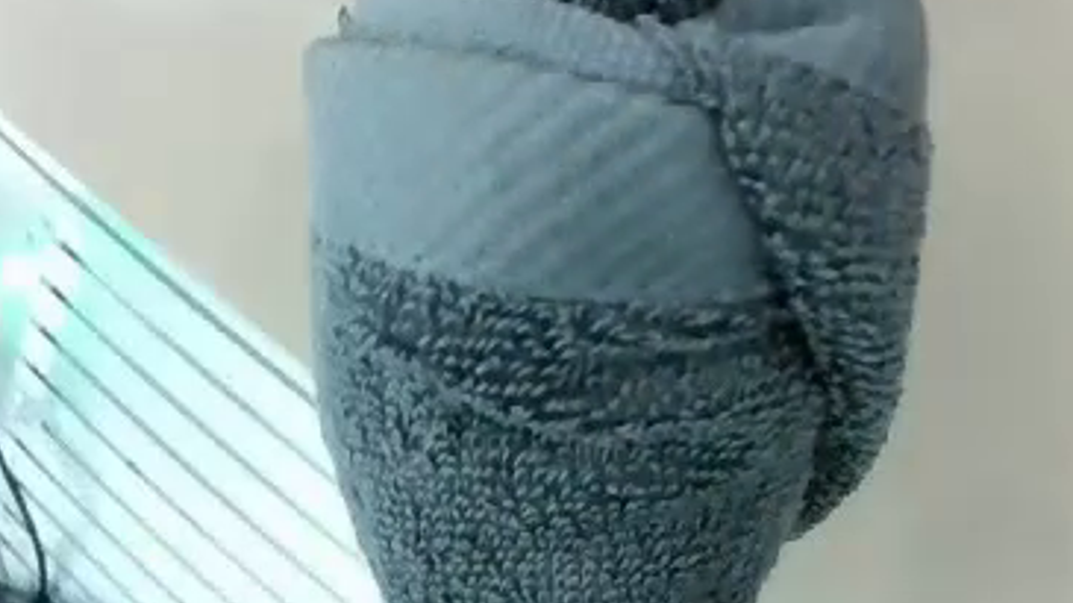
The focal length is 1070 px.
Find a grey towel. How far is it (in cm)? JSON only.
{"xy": [621, 142], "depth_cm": 9.1}
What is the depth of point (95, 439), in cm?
58.7
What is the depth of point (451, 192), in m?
0.095
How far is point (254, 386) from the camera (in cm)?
52.4
